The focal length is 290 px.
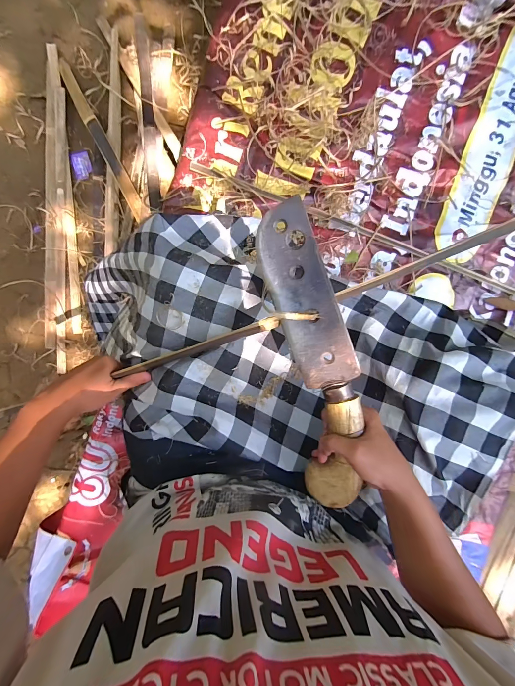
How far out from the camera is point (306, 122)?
521mm

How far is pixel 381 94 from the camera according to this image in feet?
1.768

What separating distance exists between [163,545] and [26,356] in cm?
99.1

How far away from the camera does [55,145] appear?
895 millimetres

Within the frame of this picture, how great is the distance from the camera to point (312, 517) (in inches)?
14.27

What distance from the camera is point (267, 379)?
1.431 ft

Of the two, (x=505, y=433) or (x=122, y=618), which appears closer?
(x=122, y=618)

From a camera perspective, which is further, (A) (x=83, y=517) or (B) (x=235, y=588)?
(A) (x=83, y=517)

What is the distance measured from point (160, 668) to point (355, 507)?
312mm

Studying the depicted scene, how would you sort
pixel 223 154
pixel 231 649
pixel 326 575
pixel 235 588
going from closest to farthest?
pixel 231 649 → pixel 235 588 → pixel 326 575 → pixel 223 154

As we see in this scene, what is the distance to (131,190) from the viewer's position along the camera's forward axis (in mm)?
790

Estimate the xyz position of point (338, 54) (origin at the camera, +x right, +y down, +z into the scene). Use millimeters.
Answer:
(152, -538, 538)

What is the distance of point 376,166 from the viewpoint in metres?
0.558

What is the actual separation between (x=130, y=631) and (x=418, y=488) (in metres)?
0.299

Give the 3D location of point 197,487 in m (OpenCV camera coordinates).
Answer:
(-0.075, 0.182, 0.363)

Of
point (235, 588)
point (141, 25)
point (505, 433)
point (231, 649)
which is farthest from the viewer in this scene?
point (141, 25)

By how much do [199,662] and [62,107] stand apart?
129.1 cm

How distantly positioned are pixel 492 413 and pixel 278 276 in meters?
0.327

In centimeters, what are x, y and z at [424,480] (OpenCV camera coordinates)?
(22.2, 18.3, 38.5)

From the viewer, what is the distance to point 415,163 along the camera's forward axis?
56.2cm

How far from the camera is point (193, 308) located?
0.381 metres

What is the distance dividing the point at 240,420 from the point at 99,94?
43.67 inches

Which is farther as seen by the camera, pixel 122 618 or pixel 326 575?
pixel 326 575
